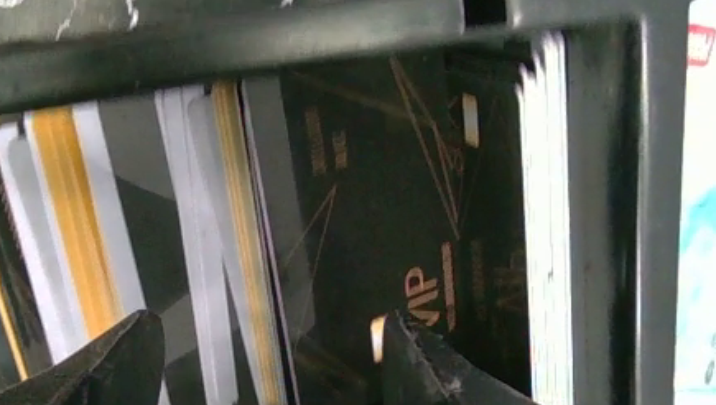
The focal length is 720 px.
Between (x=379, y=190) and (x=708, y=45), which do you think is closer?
(x=379, y=190)

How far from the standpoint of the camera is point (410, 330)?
4.98 inches

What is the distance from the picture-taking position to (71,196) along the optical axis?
0.509 ft

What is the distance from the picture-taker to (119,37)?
0.10 meters

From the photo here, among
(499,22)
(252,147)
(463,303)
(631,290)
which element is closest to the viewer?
(499,22)

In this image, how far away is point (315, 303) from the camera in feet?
0.57

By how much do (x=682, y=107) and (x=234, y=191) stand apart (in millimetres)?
93

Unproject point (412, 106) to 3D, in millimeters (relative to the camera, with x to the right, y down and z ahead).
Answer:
(12, -23, 173)

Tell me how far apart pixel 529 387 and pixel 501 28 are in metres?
0.09

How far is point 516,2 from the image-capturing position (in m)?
0.12

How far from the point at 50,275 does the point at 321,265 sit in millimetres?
64

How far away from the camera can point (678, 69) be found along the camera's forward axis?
125 millimetres

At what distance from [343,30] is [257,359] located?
3.83 inches

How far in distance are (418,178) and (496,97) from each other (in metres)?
0.03

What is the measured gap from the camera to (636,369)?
0.14 meters

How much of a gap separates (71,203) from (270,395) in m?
0.07

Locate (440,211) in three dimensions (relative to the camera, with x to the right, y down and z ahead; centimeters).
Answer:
(2.0, 0.2, 18.1)

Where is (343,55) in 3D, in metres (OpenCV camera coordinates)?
(-0.003, -0.023, 0.111)

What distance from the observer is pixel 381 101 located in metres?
0.17

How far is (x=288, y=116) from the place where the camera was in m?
0.16

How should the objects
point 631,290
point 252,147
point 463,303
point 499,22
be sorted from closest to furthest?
point 499,22
point 631,290
point 252,147
point 463,303

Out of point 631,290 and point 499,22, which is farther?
point 631,290

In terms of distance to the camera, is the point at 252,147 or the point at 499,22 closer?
the point at 499,22
